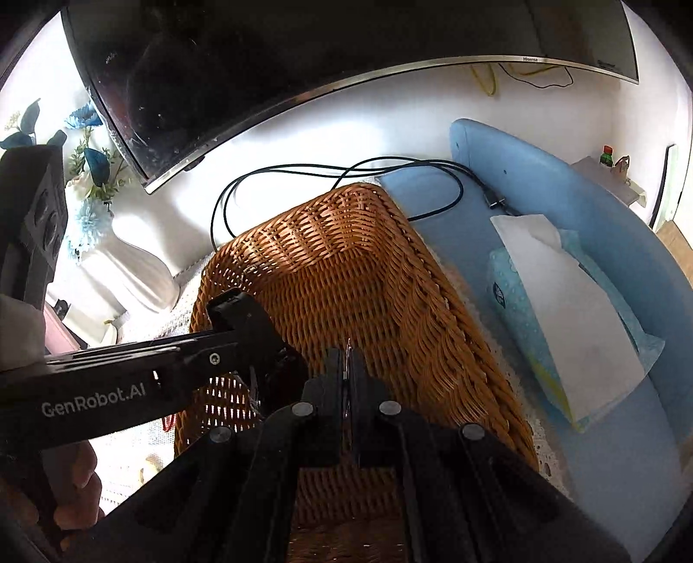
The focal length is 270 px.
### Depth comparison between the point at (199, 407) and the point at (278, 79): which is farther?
the point at (278, 79)

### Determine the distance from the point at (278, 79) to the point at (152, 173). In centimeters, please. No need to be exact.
16 cm

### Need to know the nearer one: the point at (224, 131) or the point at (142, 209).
the point at (224, 131)

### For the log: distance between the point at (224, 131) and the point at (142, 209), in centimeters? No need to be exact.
24 cm

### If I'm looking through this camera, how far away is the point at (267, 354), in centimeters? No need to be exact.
14 cm

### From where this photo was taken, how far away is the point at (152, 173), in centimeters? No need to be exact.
20 cm

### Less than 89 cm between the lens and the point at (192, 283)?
yes

